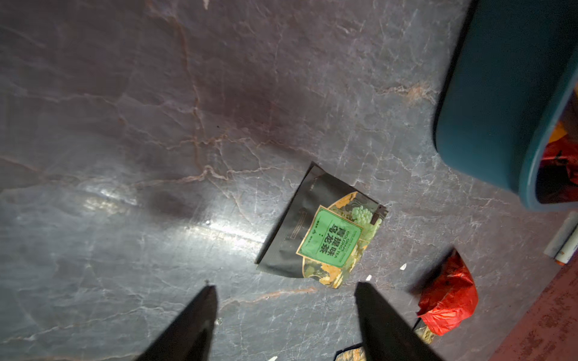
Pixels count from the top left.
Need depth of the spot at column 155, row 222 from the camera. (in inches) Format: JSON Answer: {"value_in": 4.3}
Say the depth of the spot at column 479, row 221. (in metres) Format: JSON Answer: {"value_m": 0.253}
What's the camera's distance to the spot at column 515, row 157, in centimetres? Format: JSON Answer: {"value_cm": 11.4}
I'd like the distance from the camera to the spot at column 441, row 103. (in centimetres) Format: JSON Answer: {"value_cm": 16.0}
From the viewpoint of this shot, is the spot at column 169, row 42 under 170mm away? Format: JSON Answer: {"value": true}
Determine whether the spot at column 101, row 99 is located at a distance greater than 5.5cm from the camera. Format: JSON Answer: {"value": true}
